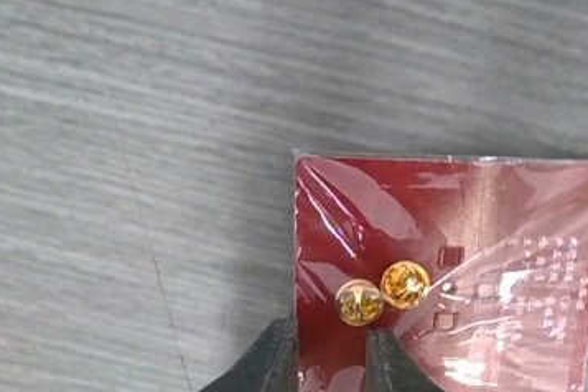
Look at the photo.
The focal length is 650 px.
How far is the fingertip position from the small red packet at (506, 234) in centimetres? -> approximately 4.6 cm
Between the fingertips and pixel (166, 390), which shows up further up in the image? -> the fingertips
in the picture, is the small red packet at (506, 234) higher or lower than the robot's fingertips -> higher
